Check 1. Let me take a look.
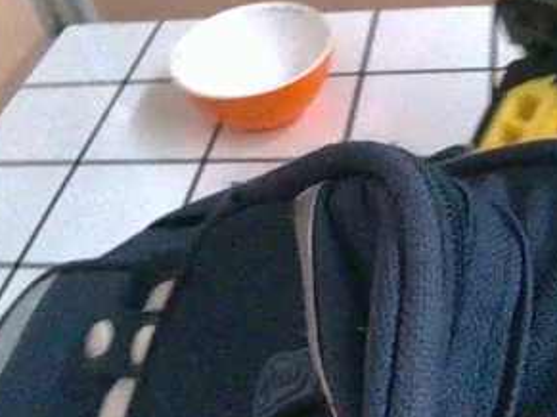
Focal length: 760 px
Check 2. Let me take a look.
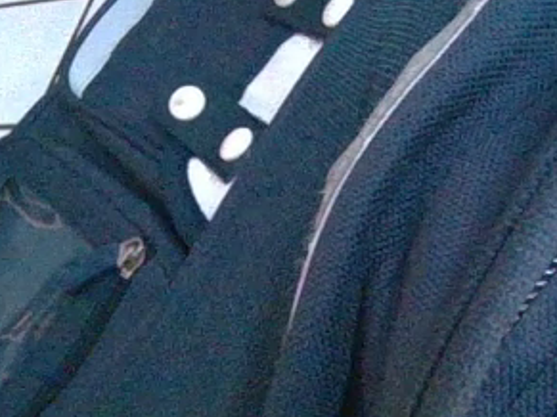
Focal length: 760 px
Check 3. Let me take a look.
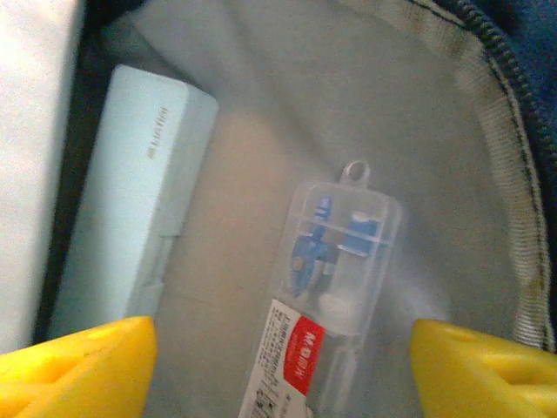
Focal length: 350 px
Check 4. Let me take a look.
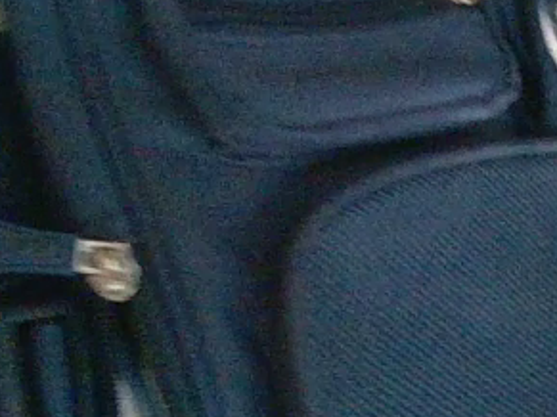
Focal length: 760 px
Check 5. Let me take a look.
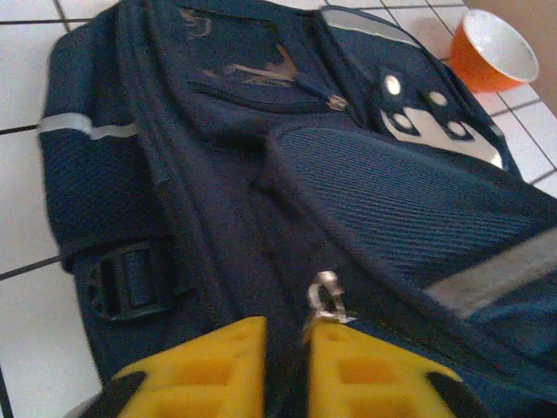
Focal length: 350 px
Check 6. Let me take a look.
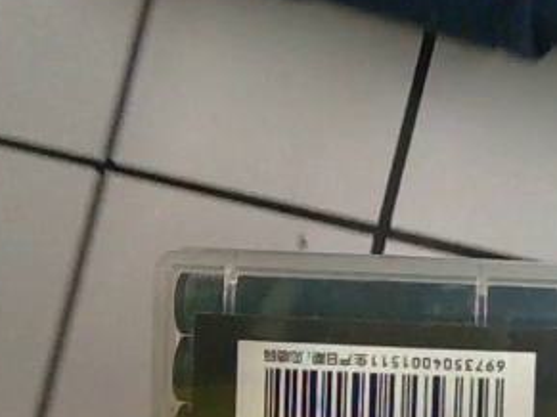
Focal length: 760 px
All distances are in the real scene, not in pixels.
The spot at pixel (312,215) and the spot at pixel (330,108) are 3.3 cm apart.
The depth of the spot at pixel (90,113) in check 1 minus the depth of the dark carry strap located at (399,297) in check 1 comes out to 53.4 cm.
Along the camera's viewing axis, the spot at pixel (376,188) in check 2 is 10.7 cm out.
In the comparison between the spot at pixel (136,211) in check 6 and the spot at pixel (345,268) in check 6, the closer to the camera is the spot at pixel (345,268) in check 6.
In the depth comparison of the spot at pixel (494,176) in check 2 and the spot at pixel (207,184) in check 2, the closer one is the spot at pixel (494,176) in check 2.
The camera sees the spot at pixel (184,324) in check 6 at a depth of 8.6 cm.
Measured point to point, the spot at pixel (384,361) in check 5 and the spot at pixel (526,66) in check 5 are 52.2 cm apart.
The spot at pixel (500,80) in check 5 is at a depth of 40.5 cm.
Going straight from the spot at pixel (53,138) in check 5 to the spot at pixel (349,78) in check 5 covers 20.0 cm.
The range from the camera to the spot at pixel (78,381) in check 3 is 6.1 cm.
